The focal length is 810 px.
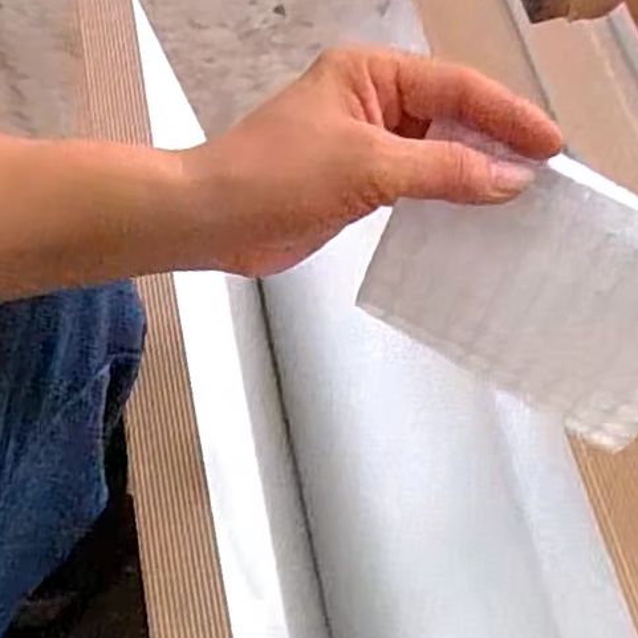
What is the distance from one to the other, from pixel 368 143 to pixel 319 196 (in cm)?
2.4

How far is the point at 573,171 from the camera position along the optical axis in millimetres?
296

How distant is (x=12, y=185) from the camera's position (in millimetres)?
292

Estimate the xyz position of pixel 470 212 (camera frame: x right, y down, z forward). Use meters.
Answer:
(0.055, -0.038, 0.303)

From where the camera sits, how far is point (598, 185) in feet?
0.972

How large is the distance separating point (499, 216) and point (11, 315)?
203 millimetres

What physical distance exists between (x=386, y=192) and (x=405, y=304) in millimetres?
73

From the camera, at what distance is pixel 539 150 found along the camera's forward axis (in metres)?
0.295

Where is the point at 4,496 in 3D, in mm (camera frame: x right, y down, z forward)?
(-147, 83, 368)

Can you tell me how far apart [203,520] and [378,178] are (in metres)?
0.217

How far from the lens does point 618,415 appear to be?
1.064 feet

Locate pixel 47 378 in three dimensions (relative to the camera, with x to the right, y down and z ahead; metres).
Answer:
(-0.124, 0.028, 0.362)

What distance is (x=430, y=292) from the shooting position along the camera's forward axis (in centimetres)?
32.5

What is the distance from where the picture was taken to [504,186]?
28.6cm

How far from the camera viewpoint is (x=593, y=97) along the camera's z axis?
2.159 feet

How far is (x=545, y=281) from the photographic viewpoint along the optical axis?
0.307m
